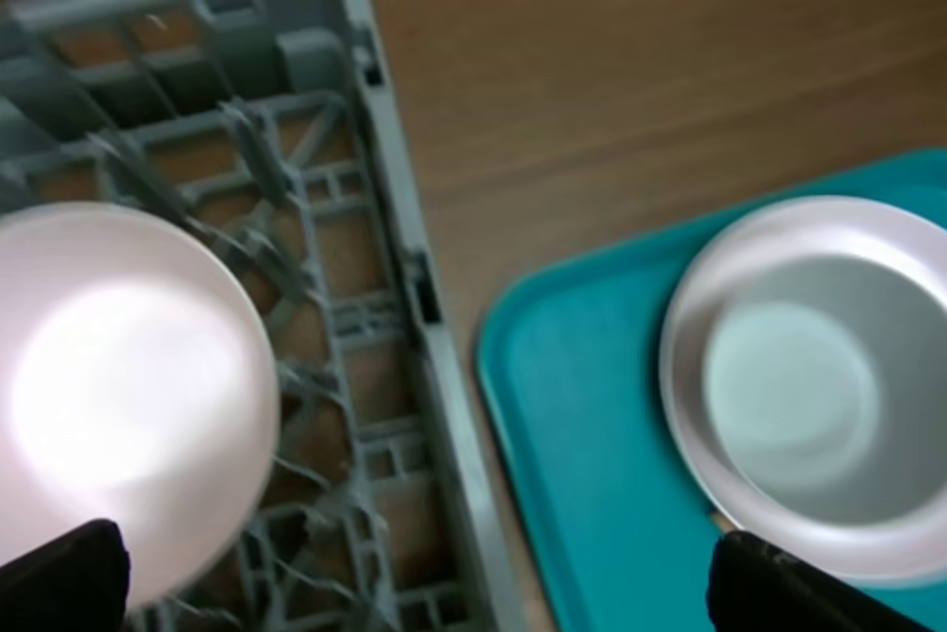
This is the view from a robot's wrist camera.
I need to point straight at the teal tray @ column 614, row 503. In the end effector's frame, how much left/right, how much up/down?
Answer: Right 9.6 cm and down 13.4 cm.
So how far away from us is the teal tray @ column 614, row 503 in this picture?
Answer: 30.3 cm.
